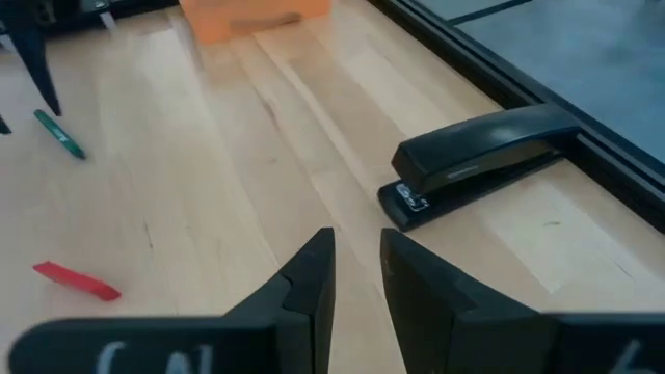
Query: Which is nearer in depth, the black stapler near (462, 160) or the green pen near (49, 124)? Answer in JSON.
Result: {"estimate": "black stapler"}
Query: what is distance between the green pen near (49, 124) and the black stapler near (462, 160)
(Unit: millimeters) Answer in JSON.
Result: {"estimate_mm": 349}
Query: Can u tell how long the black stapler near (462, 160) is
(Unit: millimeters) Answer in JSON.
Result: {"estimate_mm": 154}
